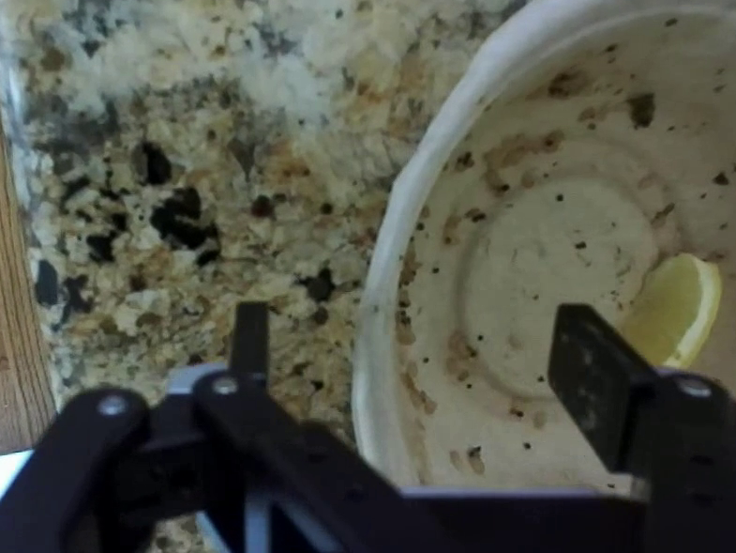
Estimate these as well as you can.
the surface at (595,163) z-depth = 257 millimeters
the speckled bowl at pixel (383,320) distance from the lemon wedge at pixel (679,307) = 139 millimeters
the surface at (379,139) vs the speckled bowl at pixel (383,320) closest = the speckled bowl at pixel (383,320)
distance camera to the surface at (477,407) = 254 millimeters
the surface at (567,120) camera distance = 246 millimeters
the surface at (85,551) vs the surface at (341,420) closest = the surface at (85,551)
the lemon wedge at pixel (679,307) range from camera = 268 millimeters
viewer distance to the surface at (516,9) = 236 millimeters
